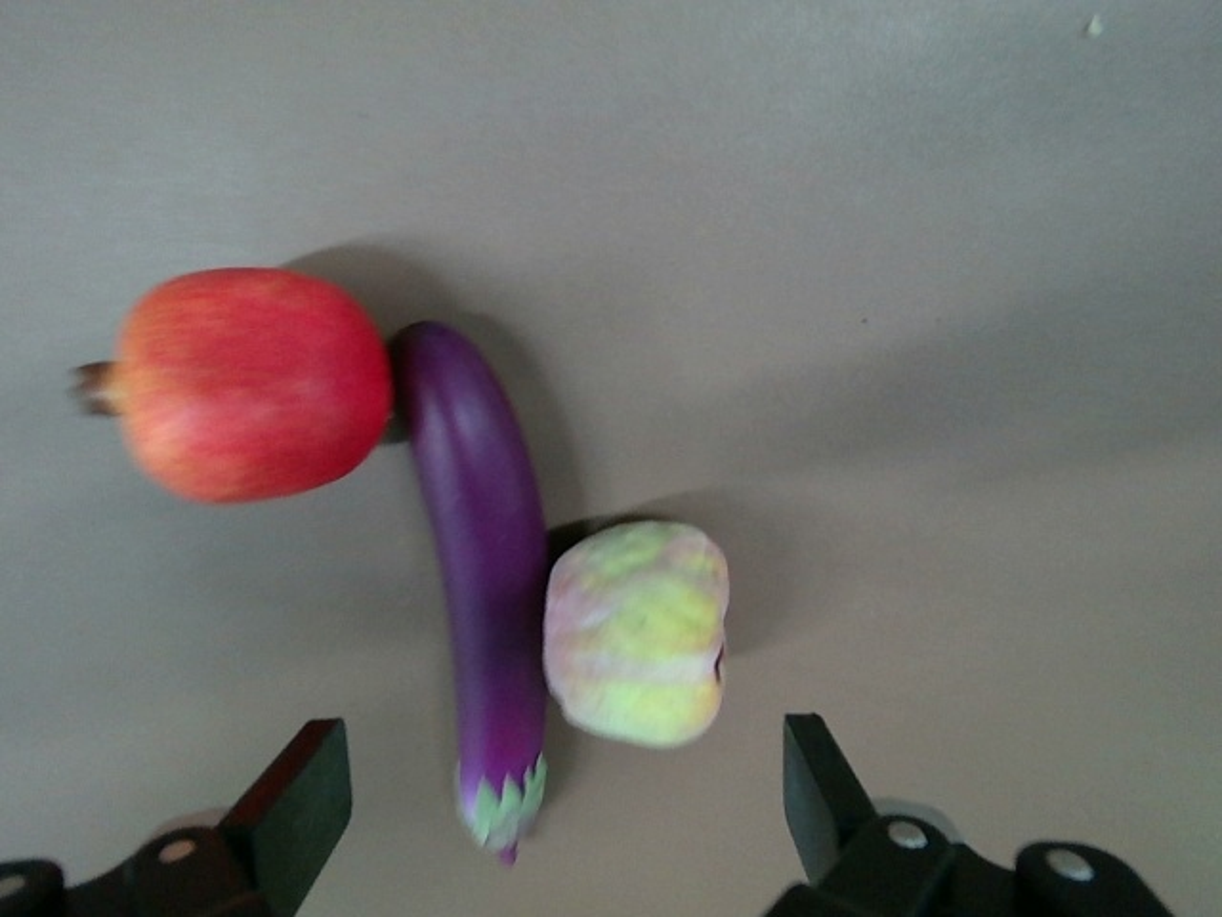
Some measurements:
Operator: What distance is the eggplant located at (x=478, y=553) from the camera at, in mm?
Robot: About 256 millimetres.
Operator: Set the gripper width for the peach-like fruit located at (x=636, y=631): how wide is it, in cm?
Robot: About 6.1 centimetres across.
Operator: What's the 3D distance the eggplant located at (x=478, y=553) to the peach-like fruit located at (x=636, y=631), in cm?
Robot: The distance is about 6.1 centimetres.
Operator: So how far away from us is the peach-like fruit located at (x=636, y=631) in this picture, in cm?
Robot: About 24.0 centimetres from the camera.
